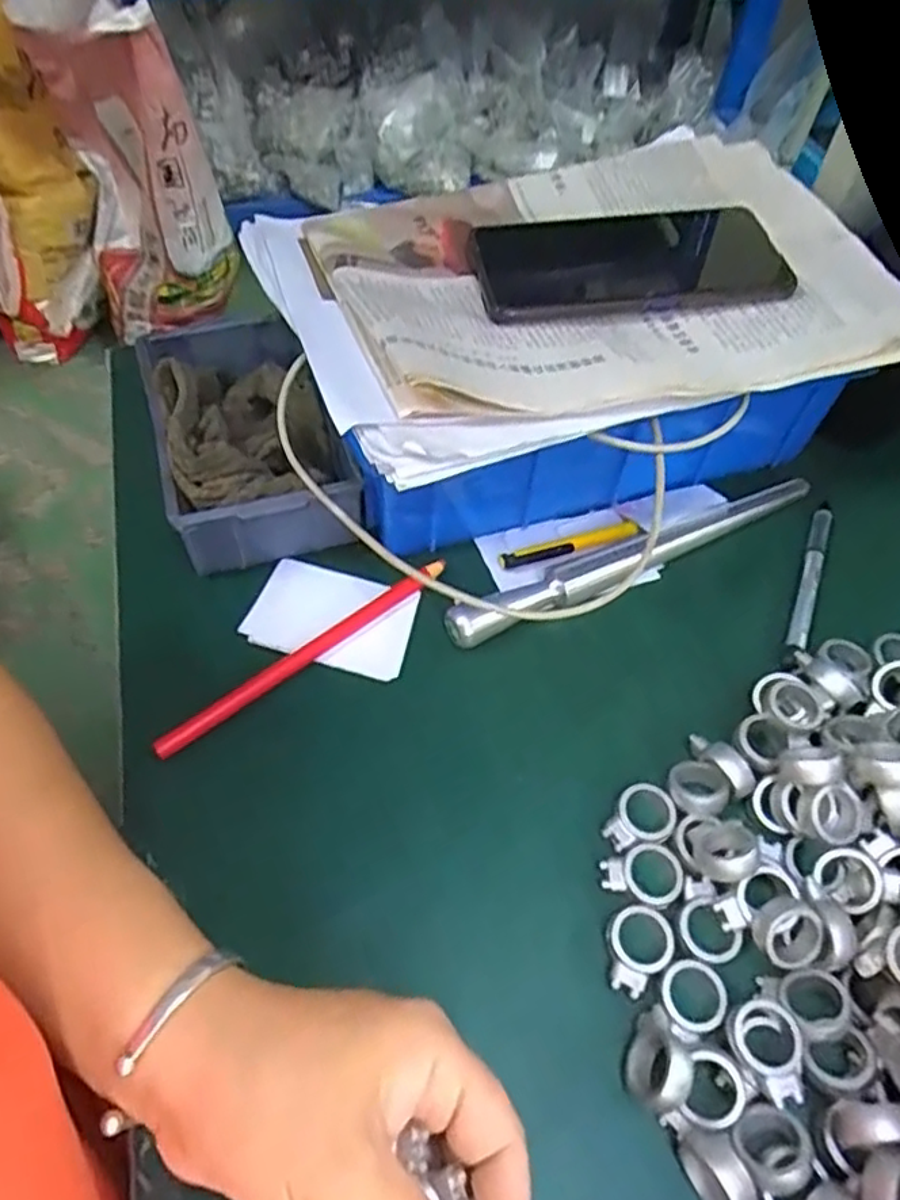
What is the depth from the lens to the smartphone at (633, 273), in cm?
40.2
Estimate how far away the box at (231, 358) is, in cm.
42.3
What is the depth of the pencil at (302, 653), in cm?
38.3
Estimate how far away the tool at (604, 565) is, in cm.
41.9
